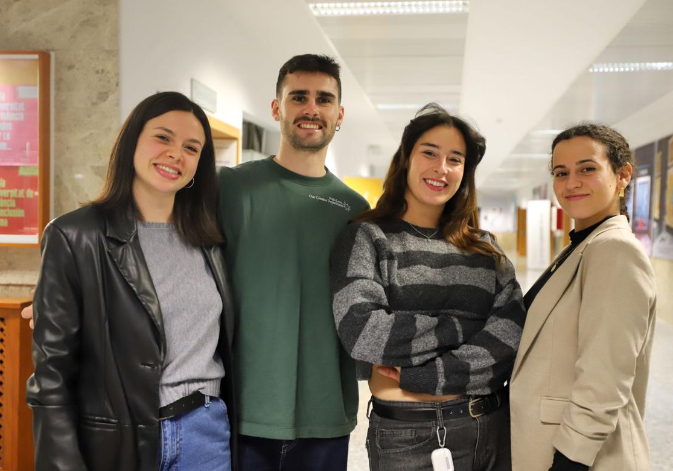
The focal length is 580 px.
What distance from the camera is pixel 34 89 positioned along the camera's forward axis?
340 centimetres

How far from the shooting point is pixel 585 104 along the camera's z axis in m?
9.04

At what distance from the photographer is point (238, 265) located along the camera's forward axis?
1984mm

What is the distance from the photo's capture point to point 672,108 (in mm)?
9092

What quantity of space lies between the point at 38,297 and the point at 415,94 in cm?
793

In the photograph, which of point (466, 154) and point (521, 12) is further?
point (521, 12)

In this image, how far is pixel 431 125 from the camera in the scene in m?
1.93

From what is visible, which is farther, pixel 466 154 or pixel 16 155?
pixel 16 155

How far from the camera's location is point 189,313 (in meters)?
1.70

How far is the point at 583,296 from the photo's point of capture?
160 centimetres

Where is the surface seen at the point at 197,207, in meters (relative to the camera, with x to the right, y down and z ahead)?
(-0.45, -0.09, 1.88)

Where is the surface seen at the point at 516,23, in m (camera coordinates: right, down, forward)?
(1.65, -1.93, 5.25)

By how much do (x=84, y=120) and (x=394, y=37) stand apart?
12.1 ft

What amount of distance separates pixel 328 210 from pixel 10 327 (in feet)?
7.12

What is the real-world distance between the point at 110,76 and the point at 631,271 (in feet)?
10.3

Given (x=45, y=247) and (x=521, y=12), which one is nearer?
(x=45, y=247)

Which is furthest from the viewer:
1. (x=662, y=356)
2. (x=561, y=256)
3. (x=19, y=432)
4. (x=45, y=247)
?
(x=662, y=356)

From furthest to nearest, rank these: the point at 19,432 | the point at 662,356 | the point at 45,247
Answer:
the point at 662,356, the point at 19,432, the point at 45,247

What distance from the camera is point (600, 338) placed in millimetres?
1511

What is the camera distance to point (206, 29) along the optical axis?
4.78 meters

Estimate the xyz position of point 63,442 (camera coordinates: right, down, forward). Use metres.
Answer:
(-0.70, 0.53, 1.48)

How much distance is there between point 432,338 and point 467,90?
6862mm

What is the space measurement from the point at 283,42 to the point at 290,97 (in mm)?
4404
